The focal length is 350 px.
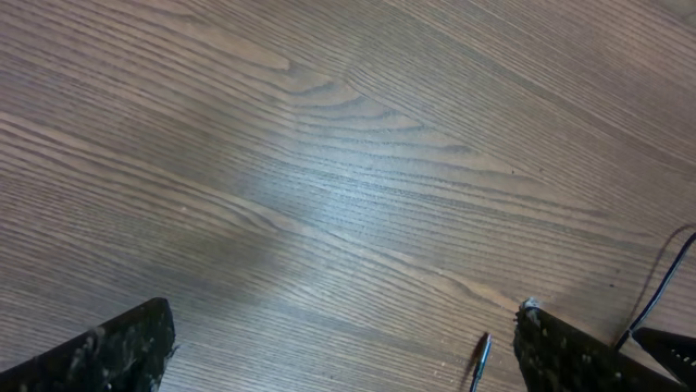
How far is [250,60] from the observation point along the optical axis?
291mm

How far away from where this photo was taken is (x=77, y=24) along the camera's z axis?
26.0 centimetres

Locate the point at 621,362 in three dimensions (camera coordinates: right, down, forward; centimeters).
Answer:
(5.0, 3.0, 6.4)

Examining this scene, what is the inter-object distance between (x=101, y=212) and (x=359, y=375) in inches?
9.85

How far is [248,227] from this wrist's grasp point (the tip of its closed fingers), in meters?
0.212

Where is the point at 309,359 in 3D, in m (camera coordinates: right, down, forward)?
(-0.034, 0.141, 0.304)

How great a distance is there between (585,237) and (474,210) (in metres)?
0.142

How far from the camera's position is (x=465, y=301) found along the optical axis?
34.2cm

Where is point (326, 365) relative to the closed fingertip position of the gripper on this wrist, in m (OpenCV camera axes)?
(-0.019, 0.113, 0.212)

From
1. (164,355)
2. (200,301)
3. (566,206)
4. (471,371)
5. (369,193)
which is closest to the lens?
(164,355)

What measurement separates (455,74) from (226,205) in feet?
0.795

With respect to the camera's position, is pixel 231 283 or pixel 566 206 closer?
pixel 231 283

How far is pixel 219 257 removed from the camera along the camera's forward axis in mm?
285

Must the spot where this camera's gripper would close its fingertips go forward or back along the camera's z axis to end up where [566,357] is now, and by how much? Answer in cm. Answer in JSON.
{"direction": "back", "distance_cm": 2.1}

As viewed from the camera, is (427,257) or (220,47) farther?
(427,257)

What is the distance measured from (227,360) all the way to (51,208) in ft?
0.575

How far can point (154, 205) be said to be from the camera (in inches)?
10.74

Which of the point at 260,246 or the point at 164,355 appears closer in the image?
the point at 164,355

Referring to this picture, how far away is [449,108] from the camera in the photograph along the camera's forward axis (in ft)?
1.107

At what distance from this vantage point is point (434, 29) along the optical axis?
13.13 inches

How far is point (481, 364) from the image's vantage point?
1.136 ft

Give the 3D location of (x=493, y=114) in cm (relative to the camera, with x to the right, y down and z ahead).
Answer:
(14.3, -8.1, 35.0)

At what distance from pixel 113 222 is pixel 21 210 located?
0.059 m

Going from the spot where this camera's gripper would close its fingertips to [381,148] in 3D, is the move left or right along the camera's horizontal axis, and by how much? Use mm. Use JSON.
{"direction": "right", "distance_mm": 30}

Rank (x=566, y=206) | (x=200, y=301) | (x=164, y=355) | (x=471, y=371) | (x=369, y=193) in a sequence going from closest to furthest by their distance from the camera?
(x=164, y=355) < (x=200, y=301) < (x=369, y=193) < (x=471, y=371) < (x=566, y=206)

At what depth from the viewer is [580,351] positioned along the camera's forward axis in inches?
2.77

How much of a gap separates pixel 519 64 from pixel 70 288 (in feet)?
1.448
